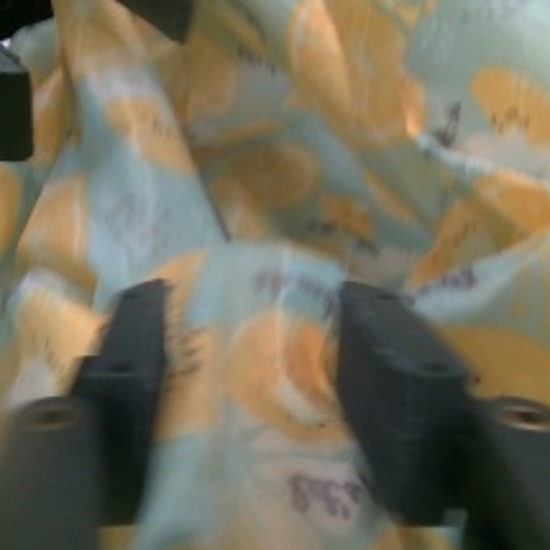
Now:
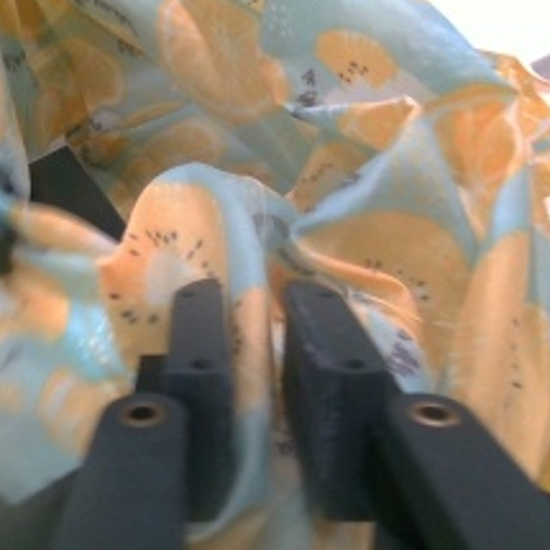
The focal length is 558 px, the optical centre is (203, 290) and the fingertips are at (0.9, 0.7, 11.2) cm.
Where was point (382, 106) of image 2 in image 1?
[532, 186]
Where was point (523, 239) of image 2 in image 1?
out of view
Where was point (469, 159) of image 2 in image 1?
out of view
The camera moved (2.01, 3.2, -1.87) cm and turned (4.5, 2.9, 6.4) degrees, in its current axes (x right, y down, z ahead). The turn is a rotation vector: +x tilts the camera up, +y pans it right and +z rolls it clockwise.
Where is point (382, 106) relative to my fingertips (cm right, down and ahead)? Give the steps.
Match in image 1: (532, 186)
Lens distortion: small
Without the rotation = (532, 186) rotated by (-4.5, -2.9, -6.4) degrees = (480, 200)
Disparity in x = 480 - 382 = 98 px
Pixels from centre = 480 - 203 = 277 px
Depth = (focal length · move right - pixels from centre · move ahead) / disparity = (558 · 2.01 - 277 · (-1.87)) / 98 = (1121.58 - (-517.99)) / 98 = 1639.57 / 98 = 16.7 cm
Right of the camera = (x - centre x) · depth / focal length = (382 - 203) · 16.7 / 558 = 5.4 cm
Down from the camera = (y - centre y) · depth / focal length = (106 - 290) · 16.7 / 558 = -5.5 cm
Offset = (right, down, depth) - fingertips = (5.4, -5.5, 16.7) - (0.9, 0.7, 11.2) = (4.5, -6.2, 5.5) cm
Would the fingertips close on that exact spot? no
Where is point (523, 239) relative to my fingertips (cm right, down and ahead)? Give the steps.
Match in image 1: out of view, so can't triangulate
Depth ≈ 11.3 cm
Right of the camera = (x - centre x) · depth / focal length = (523 - 203) · 11.3 / 558 = 6.5 cm
Down from the camera = (y - centre y) · depth / focal length = (239 - 290) · 11.3 / 558 = -1.0 cm
Offset = (right, down, depth) - fingertips = (6.5, -1.0, 11.3) - (0.9, 0.7, 11.2) = (5.6, -1.7, 0.1) cm
Would the fingertips close on that exact spot? no
